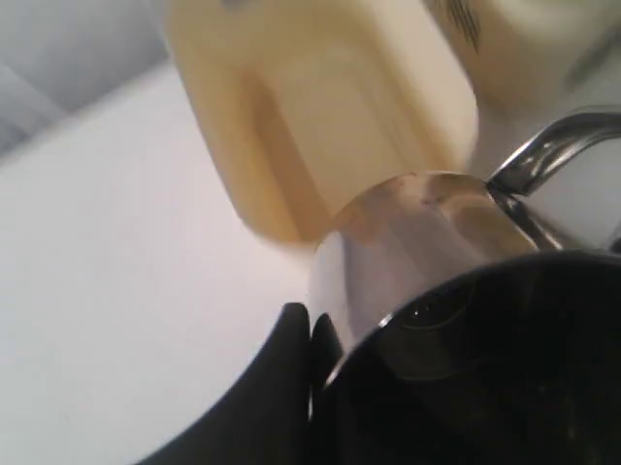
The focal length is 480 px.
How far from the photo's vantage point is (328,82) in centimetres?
48.9

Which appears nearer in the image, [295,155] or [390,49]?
[390,49]

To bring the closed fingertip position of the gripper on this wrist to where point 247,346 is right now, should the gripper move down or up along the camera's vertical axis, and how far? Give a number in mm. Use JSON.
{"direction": "down", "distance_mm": 92}

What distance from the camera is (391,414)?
7.3 centimetres

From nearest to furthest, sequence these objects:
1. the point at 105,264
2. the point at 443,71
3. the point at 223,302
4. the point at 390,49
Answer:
the point at 443,71
the point at 390,49
the point at 223,302
the point at 105,264

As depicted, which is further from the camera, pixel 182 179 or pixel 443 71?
pixel 182 179

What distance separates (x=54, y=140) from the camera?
1.787 ft

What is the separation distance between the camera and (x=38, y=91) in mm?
612

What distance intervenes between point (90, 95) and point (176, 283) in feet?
1.103

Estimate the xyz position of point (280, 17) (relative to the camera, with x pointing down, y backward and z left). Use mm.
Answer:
(-191, -474, 27)

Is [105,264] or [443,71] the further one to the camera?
[105,264]

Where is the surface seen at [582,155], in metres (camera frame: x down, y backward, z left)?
(-0.049, -0.428, -0.243)

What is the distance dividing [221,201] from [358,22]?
0.219m

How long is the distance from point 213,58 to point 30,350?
0.342 meters

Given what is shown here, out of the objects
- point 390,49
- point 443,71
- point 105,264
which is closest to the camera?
point 443,71

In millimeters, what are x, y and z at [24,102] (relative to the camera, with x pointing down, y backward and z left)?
(-139, -615, 362)

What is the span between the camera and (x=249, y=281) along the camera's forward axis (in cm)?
45.6

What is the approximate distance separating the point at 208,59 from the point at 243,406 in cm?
41.8

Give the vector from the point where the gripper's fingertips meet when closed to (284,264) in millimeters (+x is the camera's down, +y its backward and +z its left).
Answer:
(20, -334, 24)

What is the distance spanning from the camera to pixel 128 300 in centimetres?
47.6

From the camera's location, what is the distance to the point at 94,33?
581mm

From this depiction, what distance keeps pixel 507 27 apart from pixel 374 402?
367 mm

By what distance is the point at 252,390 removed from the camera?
78mm

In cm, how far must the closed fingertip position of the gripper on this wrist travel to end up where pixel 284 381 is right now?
4.0

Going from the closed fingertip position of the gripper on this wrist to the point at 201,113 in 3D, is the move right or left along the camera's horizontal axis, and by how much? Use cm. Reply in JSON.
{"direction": "left", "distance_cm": 8.4}

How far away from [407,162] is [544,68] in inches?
5.54

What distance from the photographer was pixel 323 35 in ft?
1.603
